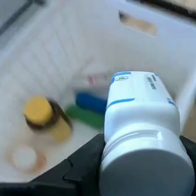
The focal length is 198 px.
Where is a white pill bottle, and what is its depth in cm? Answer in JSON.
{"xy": [139, 100], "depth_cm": 8.9}
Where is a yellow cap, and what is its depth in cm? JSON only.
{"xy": [44, 118], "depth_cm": 36.6}
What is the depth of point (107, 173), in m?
0.073
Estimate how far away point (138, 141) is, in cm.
7.3
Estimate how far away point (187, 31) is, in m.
0.346
